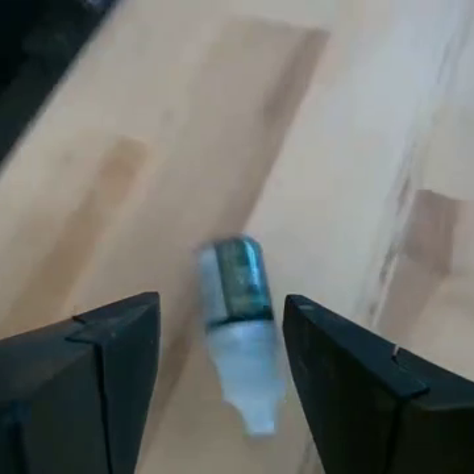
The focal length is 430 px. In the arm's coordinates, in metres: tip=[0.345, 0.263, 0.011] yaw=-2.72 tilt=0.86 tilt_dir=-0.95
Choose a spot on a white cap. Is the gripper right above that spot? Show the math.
White cap: at (248, 366)
Going straight down, the gripper lands at: (228, 310)
Gap right in the image: about 0.005 m
Gap up in the image: about -0.014 m
Image right, in the arm's axes = (cos(yaw), sin(yaw)) = (cos(-2.72), sin(-2.72)) = (-0.912, -0.409)
Image up, in the arm's axes = (-sin(yaw), cos(yaw)) = (0.409, -0.912)
Move = gap right * image right + gap up * image up = 0.005 * (-0.912, -0.409) + (-0.014) * (0.409, -0.912) = (-0.010, 0.011) m
Goal = tip + move = (0.345, 0.263) + (-0.010, 0.011) = (0.335, 0.274) m
Distance to move = sqrt((-0.010)^2 + 0.011^2) = 0.015 m
Lined up (within 0.02 m)? 0.015 < 0.02, so yes
